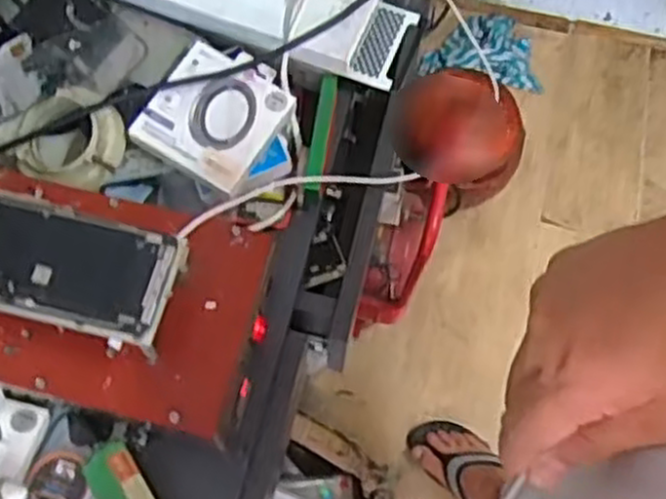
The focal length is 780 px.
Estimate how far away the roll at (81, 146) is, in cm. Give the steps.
Edge pixels: (14, 152), (126, 152)
Real size ≈ 9.5 cm
Size in pixels = 126 - 14 = 112 px
Distance = focal length · real size / size in pixels = 780 · 9.5 / 112 = 66.2 cm
